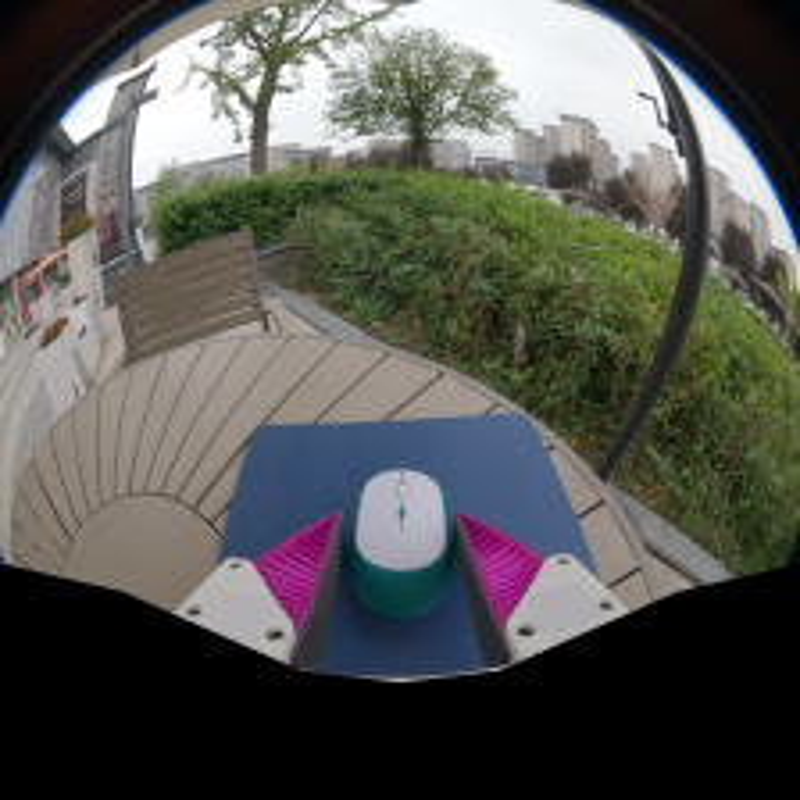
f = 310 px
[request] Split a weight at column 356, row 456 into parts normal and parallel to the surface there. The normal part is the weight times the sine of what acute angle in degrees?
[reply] 89 degrees
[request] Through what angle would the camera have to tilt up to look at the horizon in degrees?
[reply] 40 degrees
